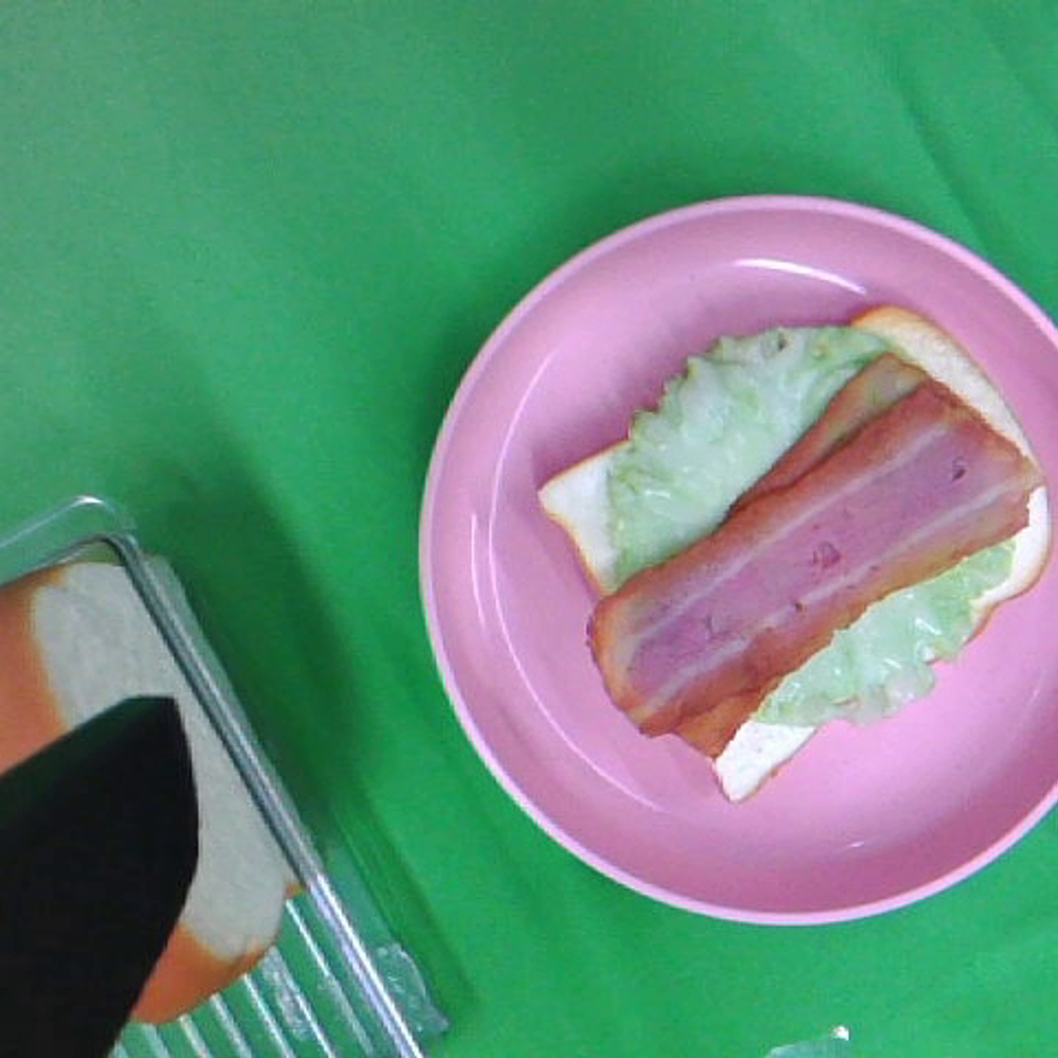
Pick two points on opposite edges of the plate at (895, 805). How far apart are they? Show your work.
Actual size ≈ 20.6 cm
Opposite edges: (608, 873), (946, 239)
Size in the image = √((946 − 608)² + (873 − 239)²) = 718 px
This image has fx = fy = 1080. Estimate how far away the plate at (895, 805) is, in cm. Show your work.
Distance from the camera = focal length × actual size ÷ size in the image = 1080 × 20.6 ÷ 718 = 31.0 cm
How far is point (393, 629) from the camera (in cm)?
34.3
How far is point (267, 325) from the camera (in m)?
0.344
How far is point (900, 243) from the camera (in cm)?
32.1
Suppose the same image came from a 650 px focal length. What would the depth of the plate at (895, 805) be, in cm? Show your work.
Distance from the camera = focal length × actual size ÷ size in the image = 650 × 20.6 ÷ 718 = 18.6 cm
